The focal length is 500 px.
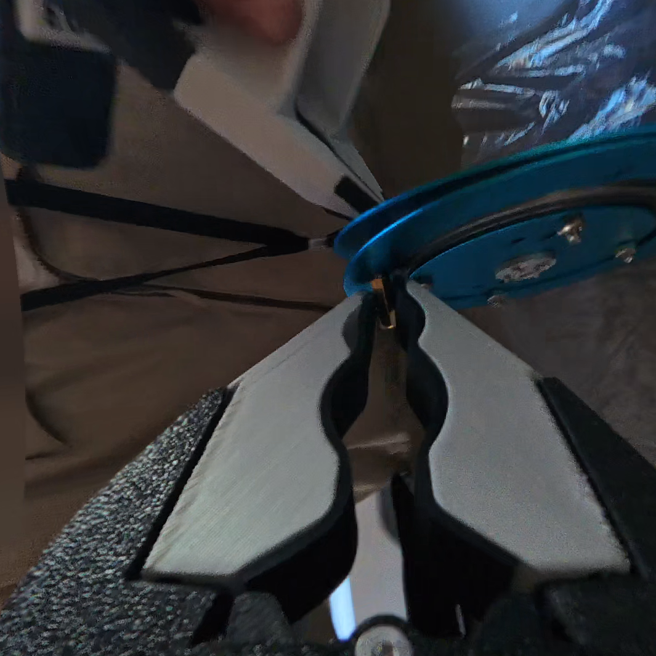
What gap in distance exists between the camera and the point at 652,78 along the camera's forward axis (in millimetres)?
162

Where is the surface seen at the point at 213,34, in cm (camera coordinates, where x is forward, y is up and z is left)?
(14.7, 8.2, 3.1)

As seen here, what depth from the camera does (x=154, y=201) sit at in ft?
1.237

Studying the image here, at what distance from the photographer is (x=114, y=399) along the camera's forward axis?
1.239 ft

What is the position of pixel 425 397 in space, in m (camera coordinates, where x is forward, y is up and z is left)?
(0.100, -0.015, -0.021)

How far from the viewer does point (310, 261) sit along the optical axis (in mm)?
430

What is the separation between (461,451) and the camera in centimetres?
7.8

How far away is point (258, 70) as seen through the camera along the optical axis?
0.142 meters

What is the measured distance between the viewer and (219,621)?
6.1 cm

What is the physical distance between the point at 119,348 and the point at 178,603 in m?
0.345

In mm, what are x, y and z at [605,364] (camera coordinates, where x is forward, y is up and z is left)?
(197, -16, -118)

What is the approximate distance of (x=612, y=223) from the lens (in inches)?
5.07

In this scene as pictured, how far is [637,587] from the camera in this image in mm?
56
